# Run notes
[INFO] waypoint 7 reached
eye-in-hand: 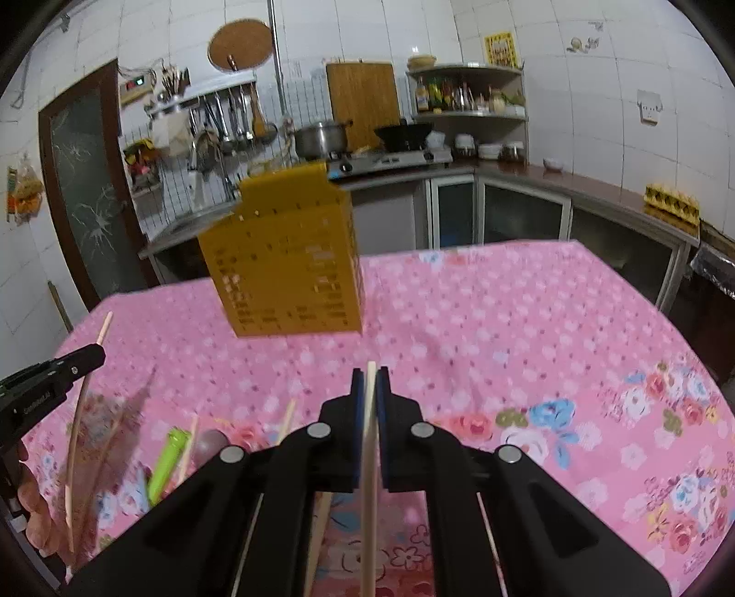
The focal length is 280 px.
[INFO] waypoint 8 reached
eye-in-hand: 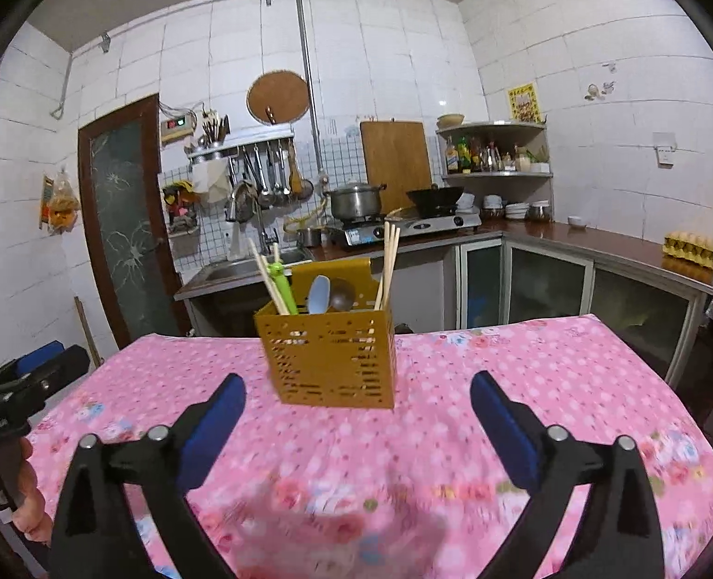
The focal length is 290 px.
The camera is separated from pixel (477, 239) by 1276 millimeters.
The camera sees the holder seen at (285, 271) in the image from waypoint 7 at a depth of 260 millimeters.
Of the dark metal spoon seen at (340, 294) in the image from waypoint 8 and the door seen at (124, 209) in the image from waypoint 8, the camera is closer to the dark metal spoon.
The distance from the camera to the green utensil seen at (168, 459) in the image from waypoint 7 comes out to 160 millimeters.
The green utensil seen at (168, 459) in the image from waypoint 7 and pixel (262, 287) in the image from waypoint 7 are 189 millimeters apart.
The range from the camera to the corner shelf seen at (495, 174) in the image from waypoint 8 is 1455 millimeters.
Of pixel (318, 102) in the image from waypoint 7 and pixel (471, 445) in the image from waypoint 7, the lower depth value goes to pixel (471, 445) in the image from waypoint 7.
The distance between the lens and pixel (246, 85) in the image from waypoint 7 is 1028 millimeters.
